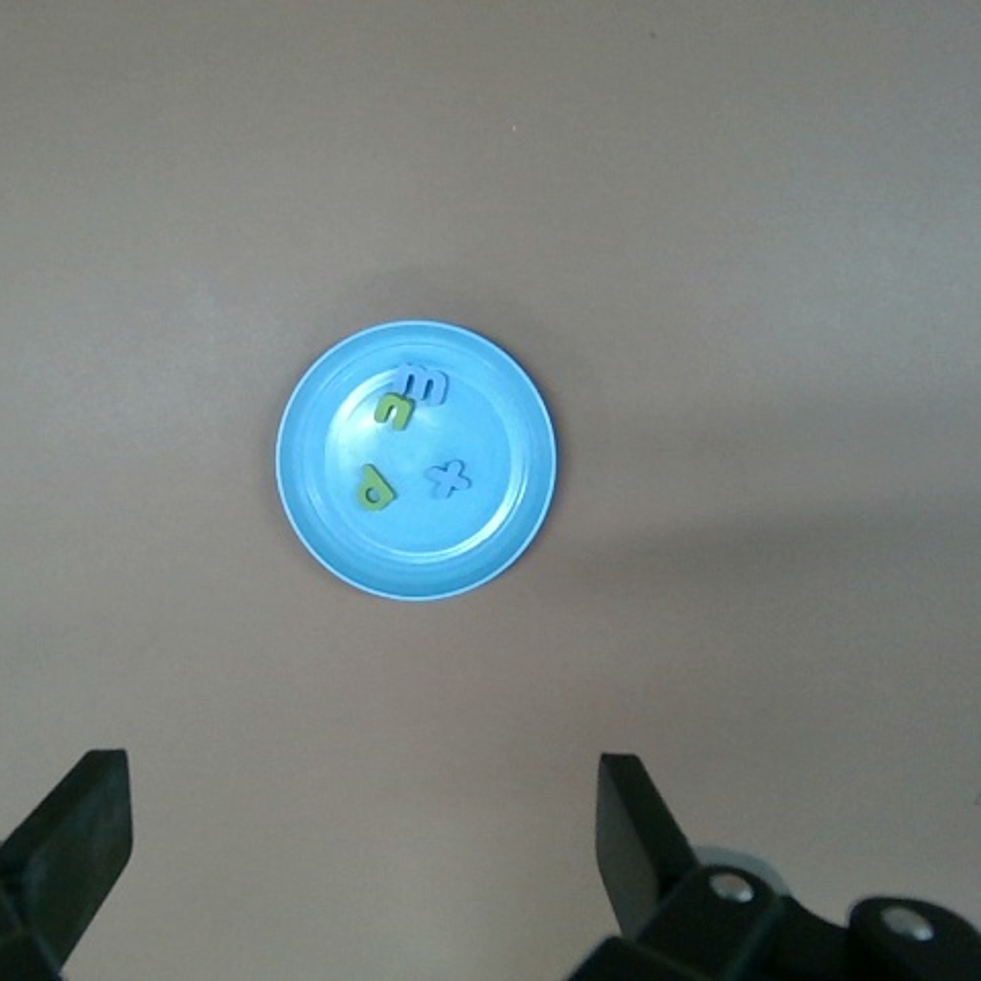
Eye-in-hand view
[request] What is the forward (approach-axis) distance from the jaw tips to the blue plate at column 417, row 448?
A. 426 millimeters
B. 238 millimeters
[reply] A. 426 millimeters
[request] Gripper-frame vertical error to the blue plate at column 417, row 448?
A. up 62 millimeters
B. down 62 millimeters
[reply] A. up 62 millimeters
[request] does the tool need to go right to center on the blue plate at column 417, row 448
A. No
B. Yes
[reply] B. Yes
